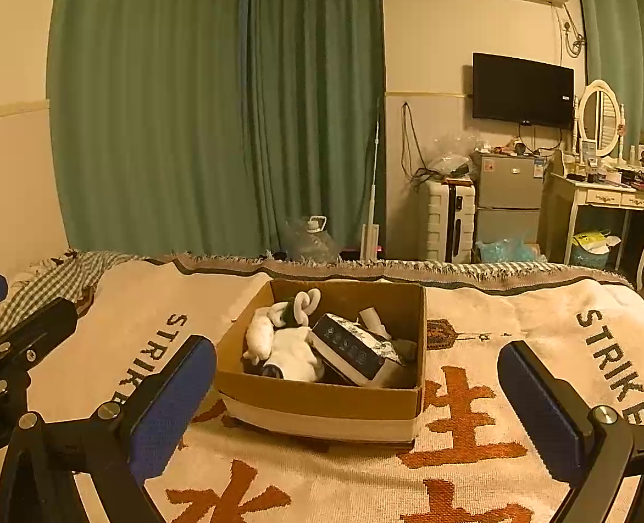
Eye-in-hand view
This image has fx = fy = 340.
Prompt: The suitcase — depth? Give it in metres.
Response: 1.69 m

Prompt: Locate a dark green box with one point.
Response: This photo doesn't show any dark green box.

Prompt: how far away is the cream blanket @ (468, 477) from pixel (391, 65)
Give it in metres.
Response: 2.12 m

